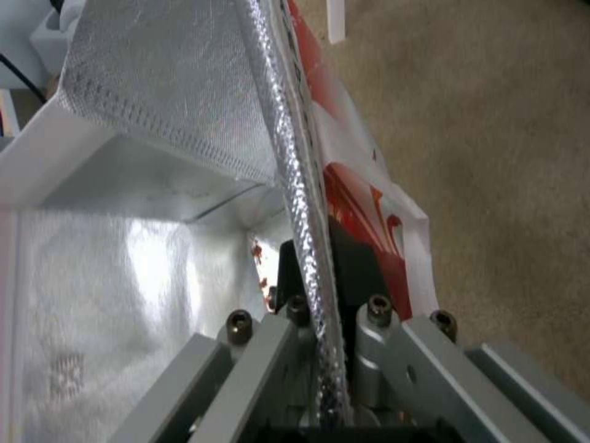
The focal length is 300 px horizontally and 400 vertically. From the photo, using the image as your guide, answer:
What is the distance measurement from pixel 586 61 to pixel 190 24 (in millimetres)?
926

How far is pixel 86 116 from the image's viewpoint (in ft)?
0.443

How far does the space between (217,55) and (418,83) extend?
29.73 inches

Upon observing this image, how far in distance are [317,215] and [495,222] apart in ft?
1.977

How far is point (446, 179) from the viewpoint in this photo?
627 mm

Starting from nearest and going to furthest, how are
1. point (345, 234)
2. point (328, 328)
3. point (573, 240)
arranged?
point (328, 328) < point (345, 234) < point (573, 240)

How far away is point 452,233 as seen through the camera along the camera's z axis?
569 mm

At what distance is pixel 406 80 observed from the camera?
2.577ft

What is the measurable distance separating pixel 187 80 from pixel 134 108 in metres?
0.027

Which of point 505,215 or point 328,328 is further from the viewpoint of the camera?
point 505,215

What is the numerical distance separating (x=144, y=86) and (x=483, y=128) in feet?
2.395

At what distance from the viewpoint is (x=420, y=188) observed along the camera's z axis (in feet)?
2.055

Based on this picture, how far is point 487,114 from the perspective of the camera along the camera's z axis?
2.221 feet

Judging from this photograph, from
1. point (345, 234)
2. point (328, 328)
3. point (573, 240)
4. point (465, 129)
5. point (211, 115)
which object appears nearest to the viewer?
point (328, 328)

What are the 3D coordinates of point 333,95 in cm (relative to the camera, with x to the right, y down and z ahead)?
(2.1, -5.1, 15.6)

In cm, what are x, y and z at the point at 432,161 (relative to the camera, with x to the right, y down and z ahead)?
(30.6, -10.5, 65.3)

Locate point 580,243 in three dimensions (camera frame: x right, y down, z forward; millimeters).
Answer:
(502, 24, 513)

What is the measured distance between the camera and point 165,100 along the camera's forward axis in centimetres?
14.9

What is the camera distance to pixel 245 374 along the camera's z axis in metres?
0.072

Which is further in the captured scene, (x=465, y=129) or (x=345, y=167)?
(x=465, y=129)

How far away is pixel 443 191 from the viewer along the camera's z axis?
2.015 feet

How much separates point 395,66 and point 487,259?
18.72 inches

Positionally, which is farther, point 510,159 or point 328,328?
point 510,159
